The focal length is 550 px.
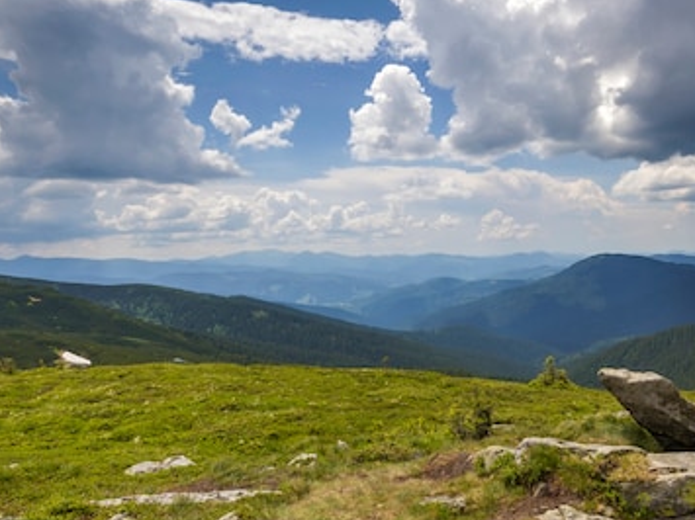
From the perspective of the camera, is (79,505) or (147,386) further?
(147,386)

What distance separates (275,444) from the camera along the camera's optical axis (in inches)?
1255

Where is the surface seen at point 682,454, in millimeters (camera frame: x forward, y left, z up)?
(14448, -9784, -5812)

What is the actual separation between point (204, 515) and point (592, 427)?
14.5 m

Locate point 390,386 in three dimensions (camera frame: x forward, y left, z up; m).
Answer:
(54.38, -4.72, -12.79)

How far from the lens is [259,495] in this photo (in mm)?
20947

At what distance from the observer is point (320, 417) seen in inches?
1493

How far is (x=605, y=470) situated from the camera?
1439 centimetres

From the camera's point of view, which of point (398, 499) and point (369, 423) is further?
point (369, 423)

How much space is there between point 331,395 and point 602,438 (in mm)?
31235

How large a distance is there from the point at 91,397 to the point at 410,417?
1085 inches

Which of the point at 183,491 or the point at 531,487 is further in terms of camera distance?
the point at 183,491

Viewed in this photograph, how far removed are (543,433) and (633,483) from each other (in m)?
12.7

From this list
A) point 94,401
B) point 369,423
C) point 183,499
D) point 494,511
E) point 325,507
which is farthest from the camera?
point 94,401

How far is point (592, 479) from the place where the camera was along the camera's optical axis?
14.2 metres

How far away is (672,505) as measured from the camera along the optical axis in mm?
12522

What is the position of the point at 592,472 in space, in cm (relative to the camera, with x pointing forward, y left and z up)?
(1443, -693, -609)

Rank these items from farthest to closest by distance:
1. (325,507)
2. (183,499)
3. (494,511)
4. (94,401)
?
(94,401) > (183,499) > (325,507) > (494,511)

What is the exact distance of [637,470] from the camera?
1373cm

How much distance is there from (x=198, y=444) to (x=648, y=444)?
24.4m

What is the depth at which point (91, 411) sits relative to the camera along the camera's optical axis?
4396 cm

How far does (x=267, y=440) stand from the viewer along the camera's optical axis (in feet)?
107

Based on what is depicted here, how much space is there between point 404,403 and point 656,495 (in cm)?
3195
